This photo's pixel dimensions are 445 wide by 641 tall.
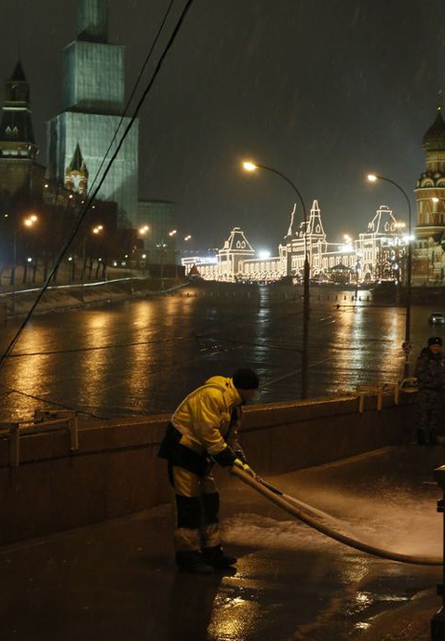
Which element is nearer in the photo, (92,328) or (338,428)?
(338,428)

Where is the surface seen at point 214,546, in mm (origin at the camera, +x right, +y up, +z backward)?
(-60, -1729, -7682)

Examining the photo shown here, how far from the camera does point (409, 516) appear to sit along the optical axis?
32.2ft

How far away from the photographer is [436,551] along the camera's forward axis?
836 cm

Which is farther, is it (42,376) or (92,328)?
(92,328)

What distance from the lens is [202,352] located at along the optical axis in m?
44.1

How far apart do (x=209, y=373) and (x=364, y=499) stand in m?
25.8

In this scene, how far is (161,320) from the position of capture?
6078 centimetres

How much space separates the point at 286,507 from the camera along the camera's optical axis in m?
7.69

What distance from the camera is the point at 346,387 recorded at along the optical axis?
33383 mm

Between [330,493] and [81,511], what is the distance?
3218 millimetres

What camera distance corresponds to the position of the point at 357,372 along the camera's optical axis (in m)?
38.3

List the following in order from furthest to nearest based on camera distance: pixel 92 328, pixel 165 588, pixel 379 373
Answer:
pixel 92 328 → pixel 379 373 → pixel 165 588

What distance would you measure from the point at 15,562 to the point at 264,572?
1945 millimetres

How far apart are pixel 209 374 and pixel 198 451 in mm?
28552

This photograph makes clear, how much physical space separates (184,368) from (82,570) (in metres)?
30.4

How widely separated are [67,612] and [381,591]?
2228mm

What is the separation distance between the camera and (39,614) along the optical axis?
6.58 metres

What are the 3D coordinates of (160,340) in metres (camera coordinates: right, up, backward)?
(-2.92, -0.97, -47.23)

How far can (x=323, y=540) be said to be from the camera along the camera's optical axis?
28.7 feet

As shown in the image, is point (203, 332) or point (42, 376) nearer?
point (42, 376)

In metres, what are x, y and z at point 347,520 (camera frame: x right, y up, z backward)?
(1.20, -1.92, -9.63)

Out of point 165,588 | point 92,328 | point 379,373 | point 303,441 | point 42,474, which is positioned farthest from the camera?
point 92,328
